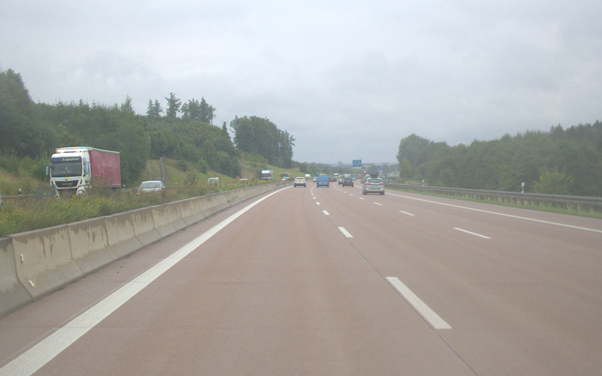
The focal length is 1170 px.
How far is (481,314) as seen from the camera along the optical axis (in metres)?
12.9

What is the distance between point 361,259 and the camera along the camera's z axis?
21.5 m

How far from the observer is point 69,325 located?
38.8ft

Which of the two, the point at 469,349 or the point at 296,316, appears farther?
the point at 296,316

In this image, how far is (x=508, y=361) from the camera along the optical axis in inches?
378

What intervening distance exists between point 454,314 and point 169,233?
52.0ft

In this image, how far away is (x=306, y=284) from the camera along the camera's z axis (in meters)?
16.3

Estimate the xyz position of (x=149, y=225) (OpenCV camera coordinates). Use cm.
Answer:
(-328, 80, 2515)

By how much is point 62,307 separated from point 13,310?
3.26ft

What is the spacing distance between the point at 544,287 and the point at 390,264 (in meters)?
4.27

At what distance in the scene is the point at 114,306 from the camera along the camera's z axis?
530 inches

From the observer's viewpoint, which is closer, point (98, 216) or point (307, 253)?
point (98, 216)

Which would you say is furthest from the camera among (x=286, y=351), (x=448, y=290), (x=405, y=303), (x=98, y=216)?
(x=98, y=216)

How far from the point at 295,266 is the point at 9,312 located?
25.5ft

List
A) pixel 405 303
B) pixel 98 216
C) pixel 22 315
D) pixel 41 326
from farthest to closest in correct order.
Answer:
pixel 98 216 > pixel 405 303 > pixel 22 315 > pixel 41 326

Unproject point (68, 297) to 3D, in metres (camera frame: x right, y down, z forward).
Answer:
(-2.88, 1.35, 14.46)

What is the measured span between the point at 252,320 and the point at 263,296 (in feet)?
7.86

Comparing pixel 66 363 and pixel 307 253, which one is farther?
pixel 307 253

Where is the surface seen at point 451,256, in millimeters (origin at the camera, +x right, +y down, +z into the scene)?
(2892, 1298, 22390)

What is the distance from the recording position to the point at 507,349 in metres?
10.3

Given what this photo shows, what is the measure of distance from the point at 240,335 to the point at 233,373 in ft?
6.95

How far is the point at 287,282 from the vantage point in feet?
54.9

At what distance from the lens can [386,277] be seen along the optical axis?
17.6m
